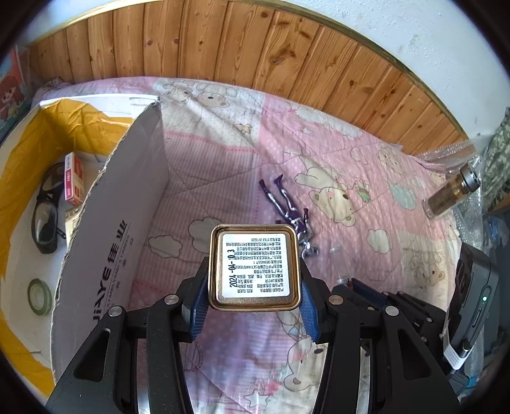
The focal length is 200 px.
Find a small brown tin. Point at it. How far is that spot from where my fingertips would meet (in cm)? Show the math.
Where the fingertips would meet: pixel (251, 262), depth: about 13.1 cm
Small brown tin: pixel (254, 260), depth: about 9.7 cm
Forward = object depth - fingertip depth = 9.7 - 13.1 = -3.4 cm
Right of the fingertips: about 0.1 cm
Down from the fingertips: about -1.0 cm
Total distance = sqrt(forward^2 + right^2 + down^2) = sqrt((-3.4)^2 + 0.1^2 + (-1.0)^2) = 3.5 cm
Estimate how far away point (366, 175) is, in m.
0.339
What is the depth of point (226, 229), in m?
0.104
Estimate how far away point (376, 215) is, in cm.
29.8
